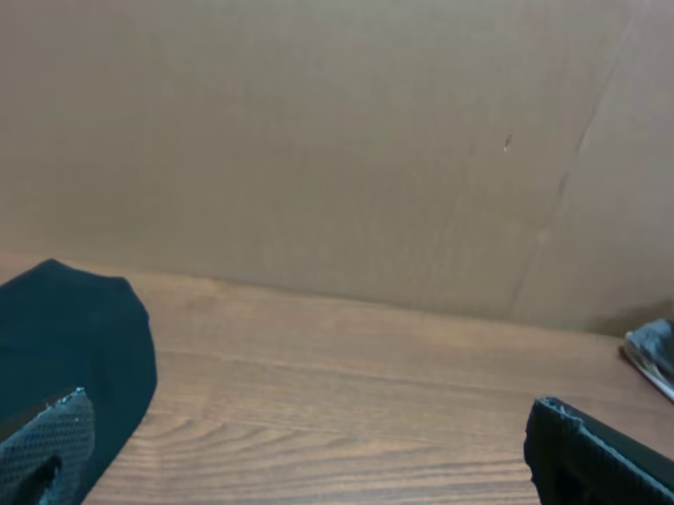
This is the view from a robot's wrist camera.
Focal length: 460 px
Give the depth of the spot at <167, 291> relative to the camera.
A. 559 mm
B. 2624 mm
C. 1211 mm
A.

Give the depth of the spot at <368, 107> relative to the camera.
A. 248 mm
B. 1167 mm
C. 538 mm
C.

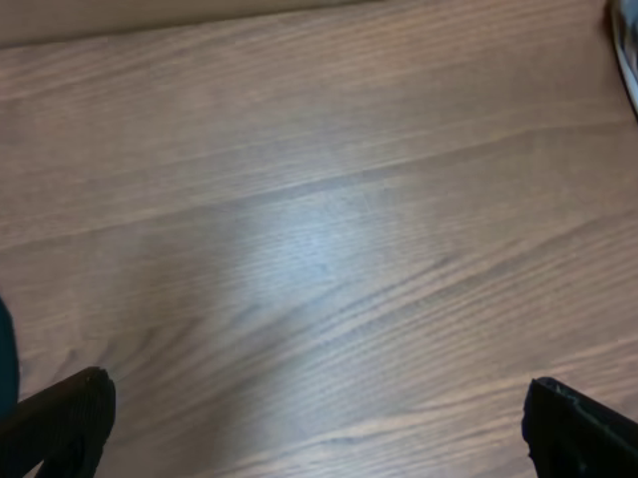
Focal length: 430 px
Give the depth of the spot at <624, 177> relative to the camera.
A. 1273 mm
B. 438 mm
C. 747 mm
B.

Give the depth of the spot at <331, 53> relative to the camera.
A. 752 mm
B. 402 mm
B.

